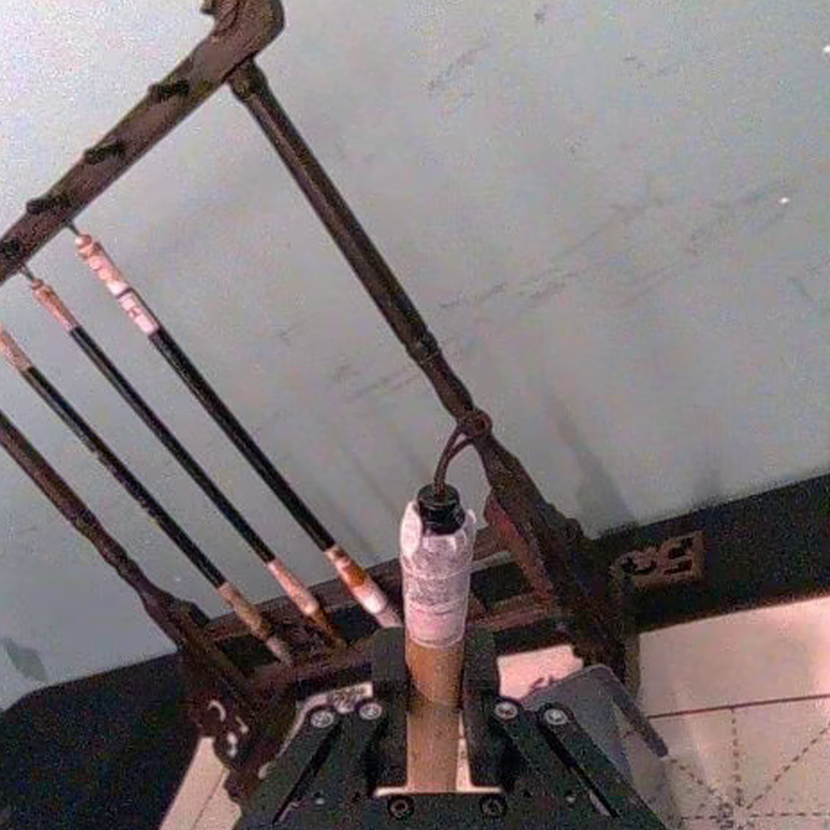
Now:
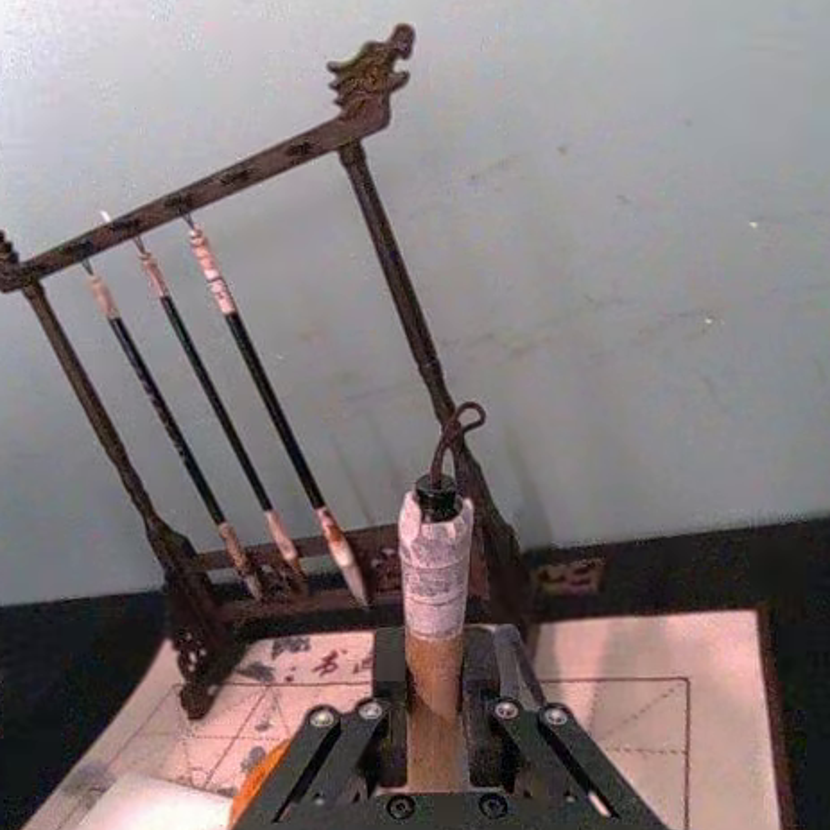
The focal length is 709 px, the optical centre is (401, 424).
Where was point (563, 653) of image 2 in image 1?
[676, 673]
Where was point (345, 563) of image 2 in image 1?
[376, 608]
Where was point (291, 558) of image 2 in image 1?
[312, 610]
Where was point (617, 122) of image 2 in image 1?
out of view
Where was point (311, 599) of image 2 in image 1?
[350, 652]
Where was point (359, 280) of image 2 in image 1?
[325, 253]
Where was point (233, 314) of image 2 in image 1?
[159, 331]
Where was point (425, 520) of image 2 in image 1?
moved
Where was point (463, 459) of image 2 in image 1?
[493, 455]
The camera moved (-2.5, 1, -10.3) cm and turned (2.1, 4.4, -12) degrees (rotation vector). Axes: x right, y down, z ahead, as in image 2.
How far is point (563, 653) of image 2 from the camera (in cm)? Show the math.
In image 1: (676, 673)
Lens distortion: small
With the camera's turn undone = (676, 673) rotated by (-2.1, -4.4, 12) degrees = (560, 742)
Parallax in y = 742 − 653 = 89 px
Pixels from centre = 742 − 424 = 318 px
Depth = (focal length × move down − pixels from centre × move ahead) / parallax = (709 × 1 − 318 × (-10.3)) / 89 = (709 − (-3275.4)) / 89 = 3984.4 / 89 = 44.8 cm
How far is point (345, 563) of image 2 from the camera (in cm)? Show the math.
In image 1: (376, 608)
Lens distortion: small
With the camera's turn undone = (376, 608) rotated by (-2.1, -4.4, 12) degrees = (280, 622)
Parallax in x = 280 − 345 = -65 px
Pixels from centre = 280 − 401 = -121 px
Depth = (focal length × move right − pixels from centre × move ahead) / parallax = (709 × (-2.5) − (-121) × (-10.3)) / (-65) = (-1772.5 − 1246.3) / (-65) = -3018.8 / (-65) = 46.4 cm
